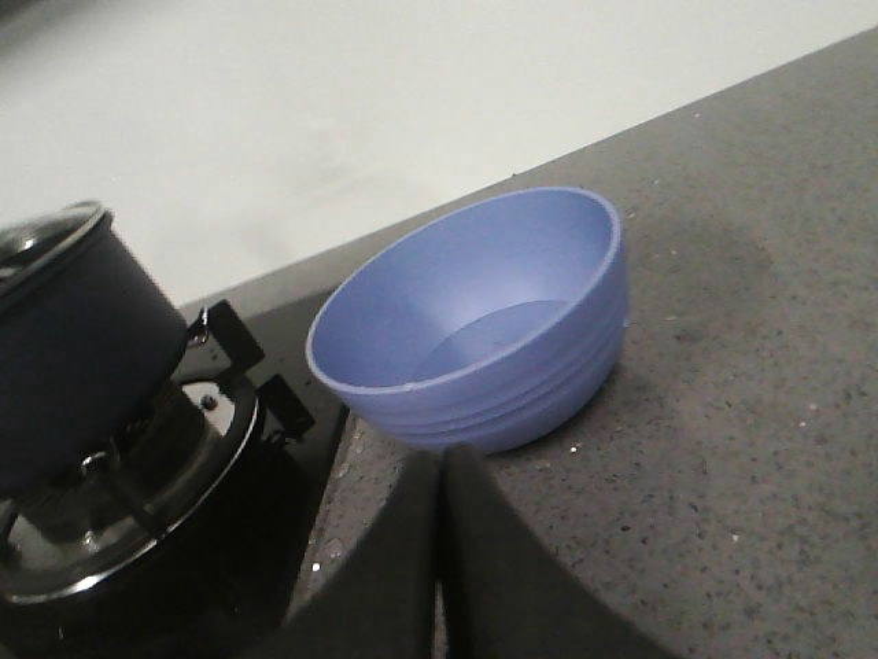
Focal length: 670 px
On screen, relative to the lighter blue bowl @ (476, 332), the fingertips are lower.
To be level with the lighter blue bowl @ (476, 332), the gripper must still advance 23.7cm.
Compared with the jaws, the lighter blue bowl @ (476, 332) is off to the right.
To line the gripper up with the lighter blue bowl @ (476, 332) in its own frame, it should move 2.0cm to the right and 6.6cm down.
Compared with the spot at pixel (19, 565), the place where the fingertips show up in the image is higher.
